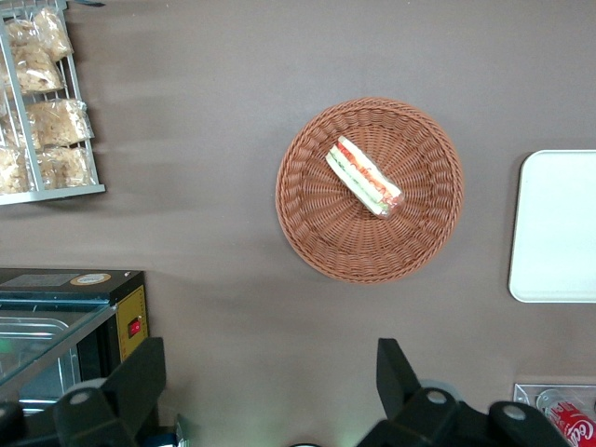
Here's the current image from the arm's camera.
Operator: Does the photo show a black machine?
Robot: yes
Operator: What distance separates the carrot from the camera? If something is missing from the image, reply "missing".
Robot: missing
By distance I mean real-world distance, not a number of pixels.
Operator: Distance, point (289,269) to point (34,33)?
Robot: 54.6 cm
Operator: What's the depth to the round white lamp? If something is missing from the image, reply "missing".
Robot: missing
Operator: At which pixel can you see a sandwich, and how far away, in centimeters? If something is missing from the image, reply "missing".
Robot: (363,177), 52.2 cm
Operator: What is the direct line distance between point (318,422) and point (303,76)?
Robot: 64.5 cm
Operator: 150 cm — is the round reddish-brown wicker basket closer than that to the camera? If something is missing from the image, reply "missing".
Robot: yes
